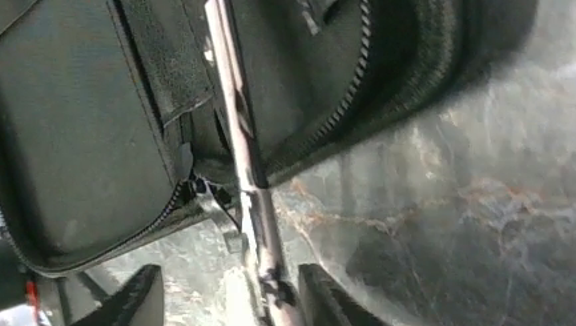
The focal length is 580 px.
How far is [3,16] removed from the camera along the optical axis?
0.745 ft

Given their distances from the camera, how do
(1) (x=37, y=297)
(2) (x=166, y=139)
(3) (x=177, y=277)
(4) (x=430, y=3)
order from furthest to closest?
(1) (x=37, y=297), (3) (x=177, y=277), (2) (x=166, y=139), (4) (x=430, y=3)

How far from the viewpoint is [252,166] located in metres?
0.125

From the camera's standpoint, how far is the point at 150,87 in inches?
7.41

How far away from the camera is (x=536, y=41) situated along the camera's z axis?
9.7 cm

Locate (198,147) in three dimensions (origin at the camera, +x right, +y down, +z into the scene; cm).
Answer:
(-2.8, -0.5, 17.5)

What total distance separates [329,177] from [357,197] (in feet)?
0.034

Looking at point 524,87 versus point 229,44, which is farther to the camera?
point 229,44

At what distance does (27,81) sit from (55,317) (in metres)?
0.289

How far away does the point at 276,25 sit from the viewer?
13.3 cm

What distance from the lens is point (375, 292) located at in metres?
0.140

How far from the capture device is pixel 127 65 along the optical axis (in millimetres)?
192

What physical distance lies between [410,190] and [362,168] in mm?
15

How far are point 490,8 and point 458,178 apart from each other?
3.2 cm

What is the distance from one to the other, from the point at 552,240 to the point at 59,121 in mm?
178

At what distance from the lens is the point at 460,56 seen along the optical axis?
0.311ft

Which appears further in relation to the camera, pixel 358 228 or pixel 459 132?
pixel 358 228

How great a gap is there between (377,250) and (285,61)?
1.93 inches

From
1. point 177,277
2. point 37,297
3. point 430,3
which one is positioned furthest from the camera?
point 37,297

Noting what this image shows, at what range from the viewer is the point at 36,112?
222 millimetres

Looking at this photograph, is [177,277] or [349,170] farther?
[177,277]

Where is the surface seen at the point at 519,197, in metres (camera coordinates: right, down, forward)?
(0.041, 0.006, 0.105)

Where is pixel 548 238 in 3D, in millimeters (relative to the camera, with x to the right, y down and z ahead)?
(45, 13, 102)
